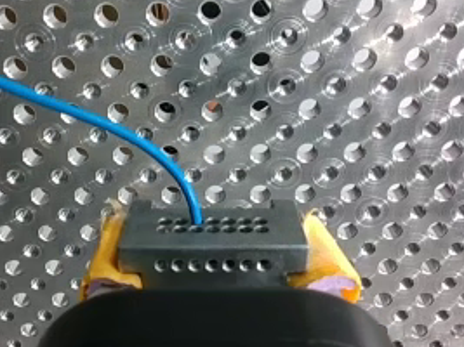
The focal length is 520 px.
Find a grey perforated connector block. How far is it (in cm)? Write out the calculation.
Position in the image: (235, 252)
Endpoints: (119, 245), (306, 245)
Span in pixels = 306 - 119 = 187 px
True span ≈ 4.0 cm
Distance from the camera = focal length * true span / span in pixels = 520 * 4.0 / 187 = 11.1 cm
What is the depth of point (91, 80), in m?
0.216
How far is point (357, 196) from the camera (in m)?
0.235
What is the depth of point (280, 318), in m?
0.080
